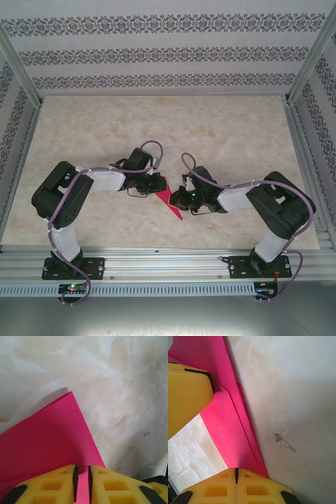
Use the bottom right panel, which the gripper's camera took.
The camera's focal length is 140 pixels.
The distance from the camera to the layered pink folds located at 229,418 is 8.6cm.
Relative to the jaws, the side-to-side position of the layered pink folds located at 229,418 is 0.5cm to the left.
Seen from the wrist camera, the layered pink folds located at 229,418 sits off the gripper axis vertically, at 3.8cm up.
